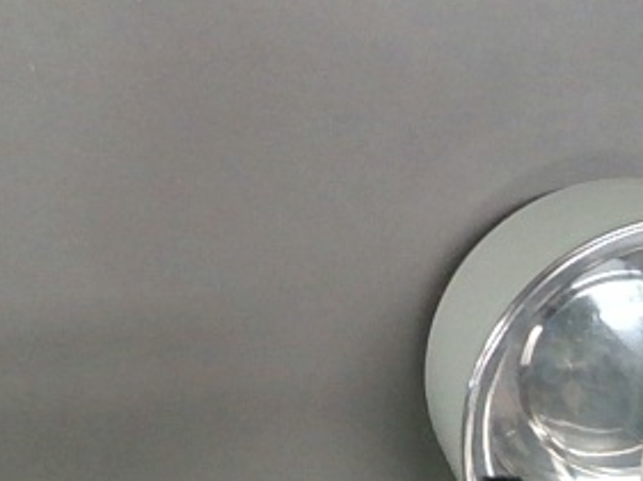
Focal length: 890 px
### Give the 3D distance separating the surface at (62, 461) and the surface at (76, 294).
Options: 223 mm | 67 mm | 37 mm | 122 mm
122 mm

### Can you tell if the surface at (566, 147) is more than 400 mm away from the camera?
Options: Yes | No
Yes

### Tell me the distance between the surface at (385, 42) and the surface at (46, 24).
Options: 219 mm | 122 mm | 68 mm | 38 mm
219 mm

### Please determine how far apart the surface at (566, 147) and the surface at (159, 69) are.
Options: 562 mm | 271 mm
271 mm

